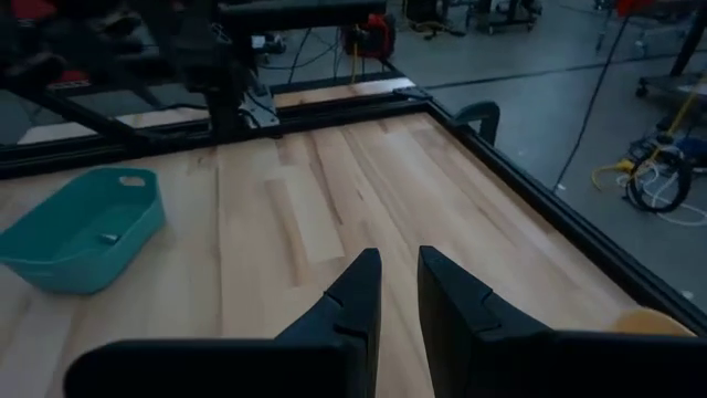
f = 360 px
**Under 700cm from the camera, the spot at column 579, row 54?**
yep

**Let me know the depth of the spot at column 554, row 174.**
197cm

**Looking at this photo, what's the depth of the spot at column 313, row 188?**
50cm

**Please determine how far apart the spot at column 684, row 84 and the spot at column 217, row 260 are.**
349cm

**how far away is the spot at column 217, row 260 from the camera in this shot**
40cm

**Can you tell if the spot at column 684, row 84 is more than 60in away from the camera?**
yep

